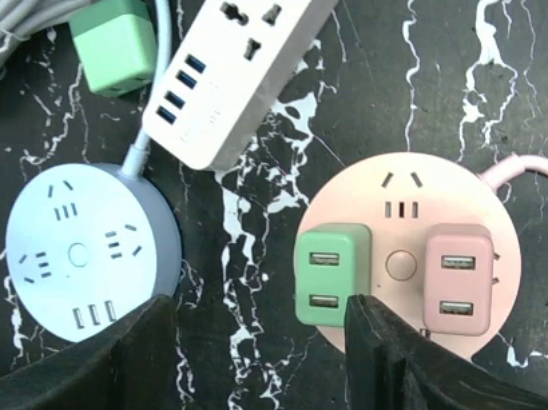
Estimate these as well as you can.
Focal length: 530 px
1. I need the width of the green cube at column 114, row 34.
45 mm.
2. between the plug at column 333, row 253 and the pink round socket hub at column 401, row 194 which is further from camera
The pink round socket hub.
